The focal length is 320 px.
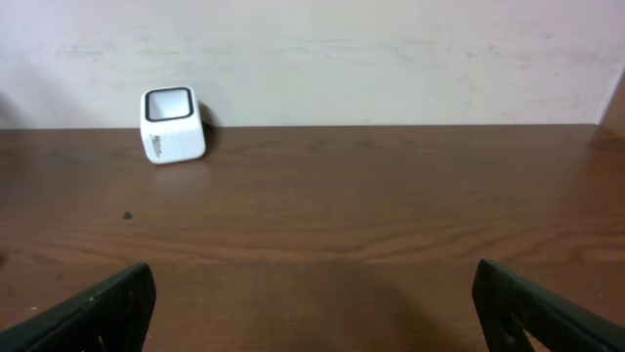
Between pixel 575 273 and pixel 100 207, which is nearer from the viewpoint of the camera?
pixel 575 273

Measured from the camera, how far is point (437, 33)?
20.95 inches

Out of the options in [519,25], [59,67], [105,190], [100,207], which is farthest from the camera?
[59,67]

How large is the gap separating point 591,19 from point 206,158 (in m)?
0.67

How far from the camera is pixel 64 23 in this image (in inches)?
20.86

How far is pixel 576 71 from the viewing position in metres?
0.56

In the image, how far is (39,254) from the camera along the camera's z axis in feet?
1.09

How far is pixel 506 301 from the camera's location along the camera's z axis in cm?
7.9

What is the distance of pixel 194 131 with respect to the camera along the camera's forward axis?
1.583 feet

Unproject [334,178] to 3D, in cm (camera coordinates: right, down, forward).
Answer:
(3.5, 0.5, 45.1)

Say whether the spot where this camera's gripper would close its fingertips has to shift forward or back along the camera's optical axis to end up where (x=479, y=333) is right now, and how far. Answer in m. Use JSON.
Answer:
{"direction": "forward", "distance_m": 0.155}

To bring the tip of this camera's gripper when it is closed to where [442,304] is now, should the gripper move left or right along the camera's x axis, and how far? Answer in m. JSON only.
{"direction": "right", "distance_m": 0.116}

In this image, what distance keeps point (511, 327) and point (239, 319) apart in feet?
0.76

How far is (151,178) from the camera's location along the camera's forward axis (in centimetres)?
45.9

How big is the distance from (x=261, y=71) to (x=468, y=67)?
1.211 ft

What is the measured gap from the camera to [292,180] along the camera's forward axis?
44.8cm

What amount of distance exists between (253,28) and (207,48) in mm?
88

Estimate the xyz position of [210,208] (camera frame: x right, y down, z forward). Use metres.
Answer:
(-0.124, 0.043, 0.395)

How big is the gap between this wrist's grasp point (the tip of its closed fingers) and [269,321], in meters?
0.19

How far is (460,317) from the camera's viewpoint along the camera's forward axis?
263 mm

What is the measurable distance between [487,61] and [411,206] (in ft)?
1.13

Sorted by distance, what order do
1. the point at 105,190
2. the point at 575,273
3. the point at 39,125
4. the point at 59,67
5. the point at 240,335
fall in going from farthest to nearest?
the point at 39,125
the point at 59,67
the point at 105,190
the point at 575,273
the point at 240,335

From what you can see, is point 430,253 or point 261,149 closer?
point 430,253

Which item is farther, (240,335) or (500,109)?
(500,109)

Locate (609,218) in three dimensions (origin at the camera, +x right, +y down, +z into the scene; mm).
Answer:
(352, 51, 368)

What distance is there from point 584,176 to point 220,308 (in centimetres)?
51.4

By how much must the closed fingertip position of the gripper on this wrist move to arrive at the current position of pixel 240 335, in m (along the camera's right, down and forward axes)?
(-0.055, 0.094, 0.158)
